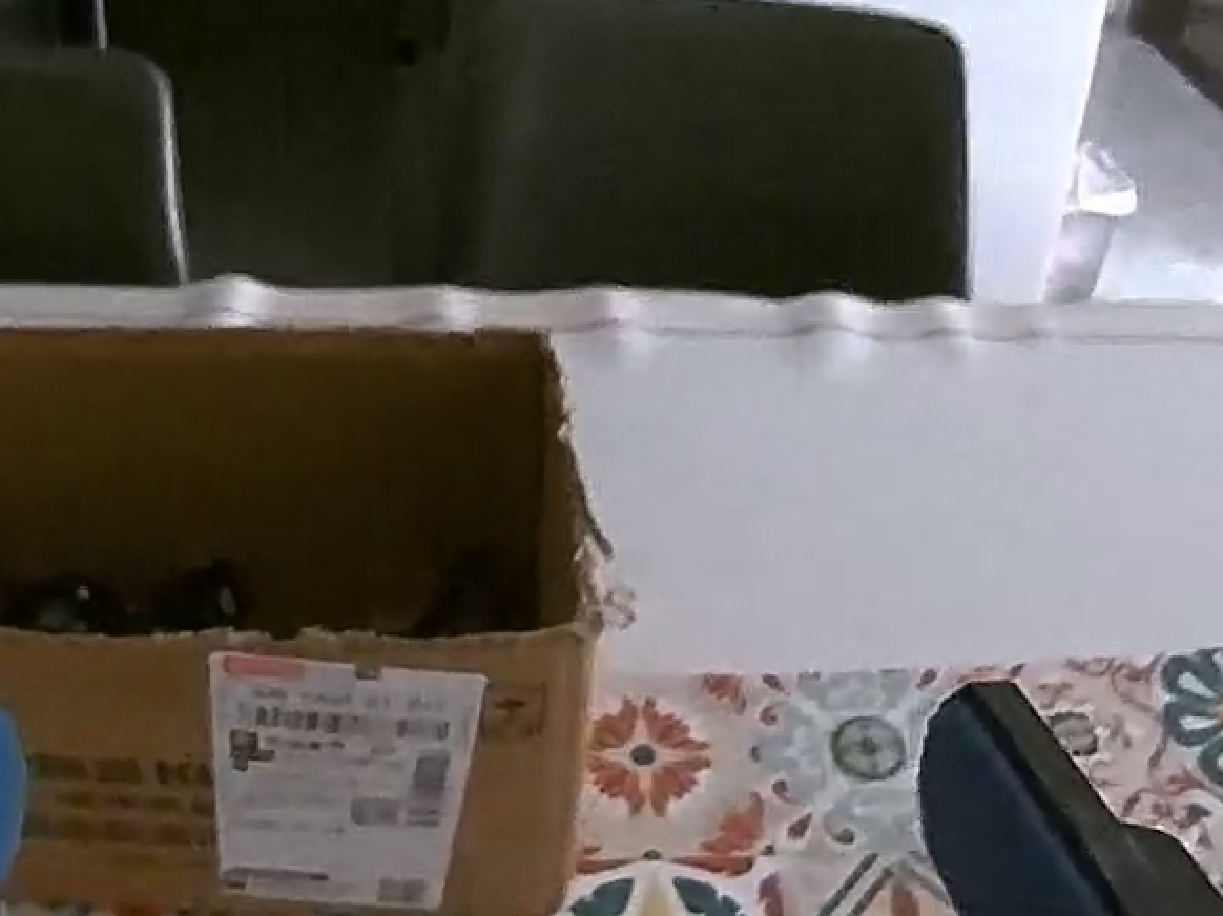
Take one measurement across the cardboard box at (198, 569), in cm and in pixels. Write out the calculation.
Physical size ≈ 20.4 cm
Endpoints: (193, 908), (203, 330)
Size in pixels = sqrt((203 - 193)^2 + (908 - 330)^2) = 578 px
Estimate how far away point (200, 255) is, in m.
2.161
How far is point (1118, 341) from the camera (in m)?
0.730
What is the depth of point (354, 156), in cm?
247.4
